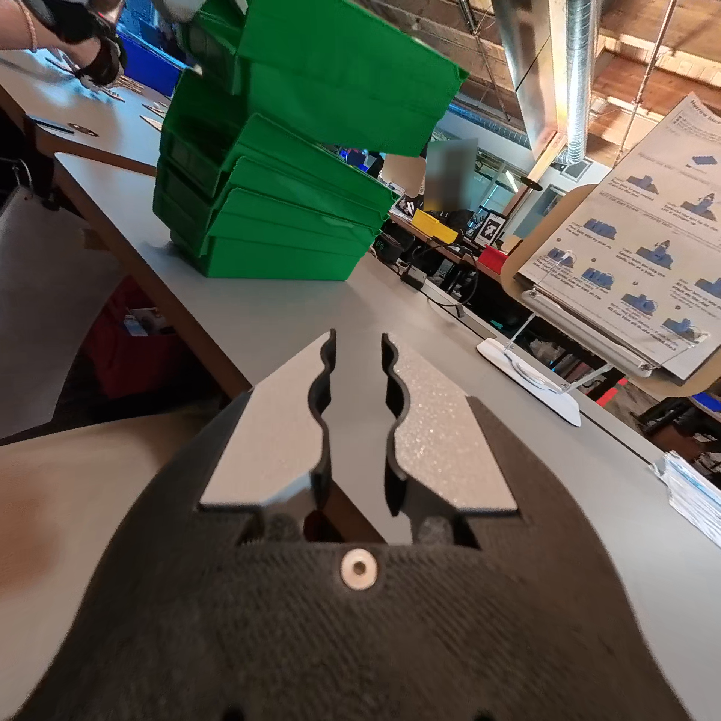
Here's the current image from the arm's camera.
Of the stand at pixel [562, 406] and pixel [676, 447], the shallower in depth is the stand at pixel [562, 406].
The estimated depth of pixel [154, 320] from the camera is 90.9 cm.
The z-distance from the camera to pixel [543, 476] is 7.0 cm.
